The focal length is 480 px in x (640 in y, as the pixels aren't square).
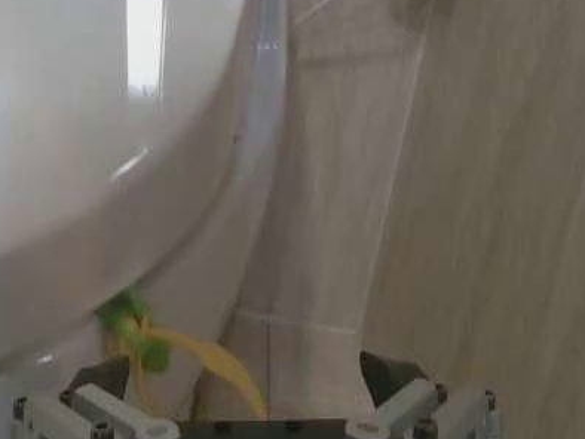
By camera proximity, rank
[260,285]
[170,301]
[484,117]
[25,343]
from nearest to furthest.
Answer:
1. [25,343]
2. [170,301]
3. [484,117]
4. [260,285]

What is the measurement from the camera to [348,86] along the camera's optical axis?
83.9 cm

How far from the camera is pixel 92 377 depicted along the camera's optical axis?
0.508ft

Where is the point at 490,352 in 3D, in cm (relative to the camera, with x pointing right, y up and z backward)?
(23.2, -11.9, -60.4)

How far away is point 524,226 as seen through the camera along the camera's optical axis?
56.7cm

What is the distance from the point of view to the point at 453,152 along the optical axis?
0.73 metres

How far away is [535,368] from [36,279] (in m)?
0.49

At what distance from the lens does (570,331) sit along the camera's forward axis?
0.48 meters

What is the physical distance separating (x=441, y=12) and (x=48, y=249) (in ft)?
2.35

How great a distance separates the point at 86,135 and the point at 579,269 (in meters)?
0.44

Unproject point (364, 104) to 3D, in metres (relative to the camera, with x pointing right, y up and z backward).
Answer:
(0.120, 0.148, -0.850)

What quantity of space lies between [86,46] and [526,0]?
1.710 feet

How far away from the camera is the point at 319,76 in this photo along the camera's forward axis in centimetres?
83.2

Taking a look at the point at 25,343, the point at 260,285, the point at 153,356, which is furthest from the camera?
the point at 260,285

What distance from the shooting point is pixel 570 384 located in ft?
1.54

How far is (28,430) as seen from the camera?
138 millimetres

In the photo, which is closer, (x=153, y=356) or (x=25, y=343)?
(x=25, y=343)

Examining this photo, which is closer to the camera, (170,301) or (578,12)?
(170,301)

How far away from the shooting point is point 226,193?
1.265 ft

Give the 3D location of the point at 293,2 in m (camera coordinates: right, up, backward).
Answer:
(-0.002, 0.264, -0.787)

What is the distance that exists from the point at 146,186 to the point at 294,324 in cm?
74.4

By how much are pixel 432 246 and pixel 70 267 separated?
0.64 m

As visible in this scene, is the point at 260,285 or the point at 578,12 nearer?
the point at 578,12
